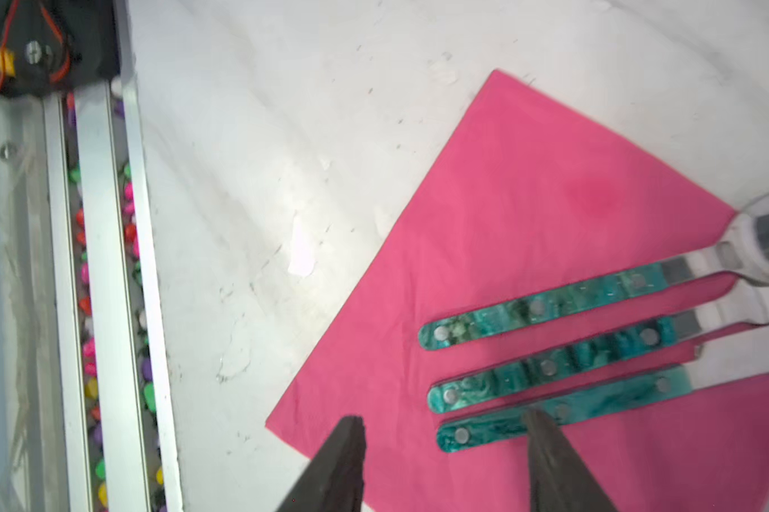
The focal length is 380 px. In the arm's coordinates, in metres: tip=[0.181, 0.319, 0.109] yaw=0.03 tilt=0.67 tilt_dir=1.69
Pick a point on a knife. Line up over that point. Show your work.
Knife: pixel (763, 350)
Spot straight below the gripper: (447, 369)
Error right in the image ≈ 0.143 m
Error up in the image ≈ 0.009 m
Image right, in the arm's axes = (cos(yaw), sin(yaw)) = (cos(0.03), sin(0.03)) = (1.000, 0.030)
Image up, in the arm's axes = (-sin(yaw), cos(yaw)) = (-0.030, 1.000)
Move = error right · image right + error up · image up = 0.143 · (1.000, 0.030) + 0.009 · (-0.030, 1.000) = (0.143, 0.013) m
Goal = tip + move = (0.181, 0.319) + (0.143, 0.013) = (0.324, 0.332) m
Length of the move = √(0.143² + 0.013²) = 0.144 m
Lined up already (within 0.02 m)? 0.144 ≥ 0.02, so no
